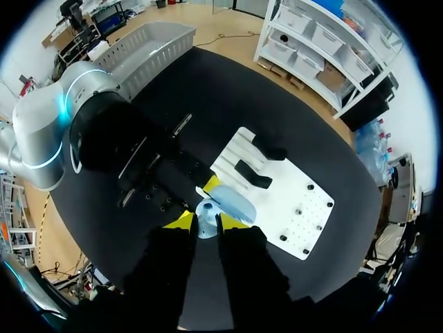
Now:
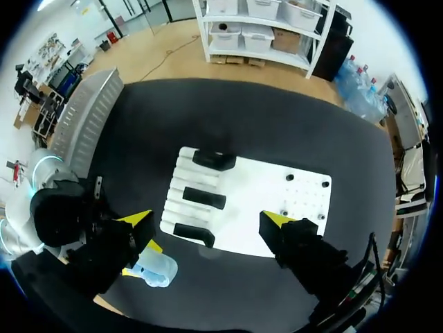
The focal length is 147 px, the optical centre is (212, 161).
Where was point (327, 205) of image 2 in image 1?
[325, 220]
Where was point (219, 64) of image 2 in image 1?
[263, 68]
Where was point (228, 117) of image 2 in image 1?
[282, 121]
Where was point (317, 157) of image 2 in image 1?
[330, 182]
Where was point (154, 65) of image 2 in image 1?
[203, 41]
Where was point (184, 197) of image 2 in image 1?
[235, 167]
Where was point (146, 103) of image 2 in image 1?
[214, 73]
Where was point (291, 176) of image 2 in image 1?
[312, 186]
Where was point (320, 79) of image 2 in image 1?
[344, 124]
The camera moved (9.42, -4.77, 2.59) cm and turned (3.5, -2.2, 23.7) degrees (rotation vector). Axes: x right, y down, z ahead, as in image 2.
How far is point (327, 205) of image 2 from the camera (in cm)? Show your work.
Match in image 1: (325, 220)
Lens distortion: too large to triangulate
Depth by eye ~ 20.0 cm
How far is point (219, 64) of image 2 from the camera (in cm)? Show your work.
Match in image 1: (263, 68)
Lens distortion: too large to triangulate
Depth by eye ~ 135.1 cm
